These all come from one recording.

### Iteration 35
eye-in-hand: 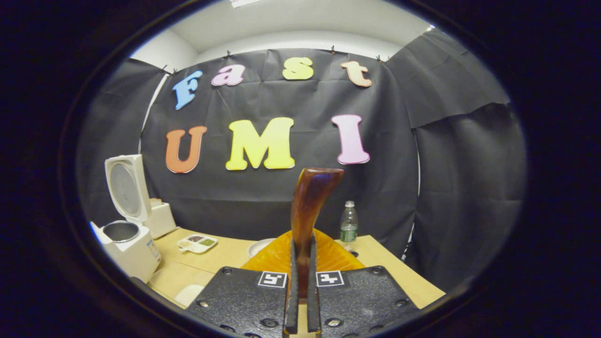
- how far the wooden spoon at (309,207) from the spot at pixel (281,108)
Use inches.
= 30.6
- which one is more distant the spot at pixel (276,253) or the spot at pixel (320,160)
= spot at pixel (320,160)
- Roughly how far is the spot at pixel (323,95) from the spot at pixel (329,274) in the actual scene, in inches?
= 35.5

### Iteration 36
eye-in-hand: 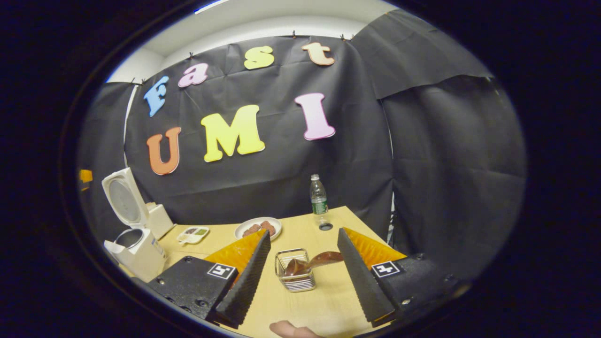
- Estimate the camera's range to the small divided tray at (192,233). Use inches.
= 19.9
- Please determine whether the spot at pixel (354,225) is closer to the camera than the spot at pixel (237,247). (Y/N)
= N
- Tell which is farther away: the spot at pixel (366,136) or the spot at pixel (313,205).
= spot at pixel (366,136)

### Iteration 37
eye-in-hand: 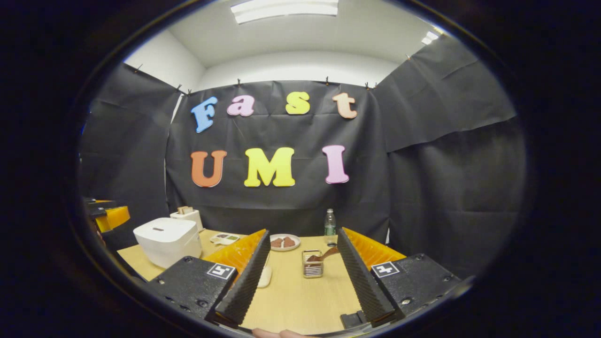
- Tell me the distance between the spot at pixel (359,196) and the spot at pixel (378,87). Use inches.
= 44.8
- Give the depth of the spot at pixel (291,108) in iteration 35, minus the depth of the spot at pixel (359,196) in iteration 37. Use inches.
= -10.0
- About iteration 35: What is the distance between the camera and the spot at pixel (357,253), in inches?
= 17.2
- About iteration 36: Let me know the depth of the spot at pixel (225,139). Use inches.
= 27.7
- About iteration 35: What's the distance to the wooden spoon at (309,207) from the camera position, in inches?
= 3.8
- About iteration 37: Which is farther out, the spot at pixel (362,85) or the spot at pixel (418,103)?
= spot at pixel (362,85)
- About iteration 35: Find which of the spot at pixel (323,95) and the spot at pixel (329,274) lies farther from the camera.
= spot at pixel (323,95)
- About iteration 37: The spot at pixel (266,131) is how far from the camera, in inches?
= 41.7
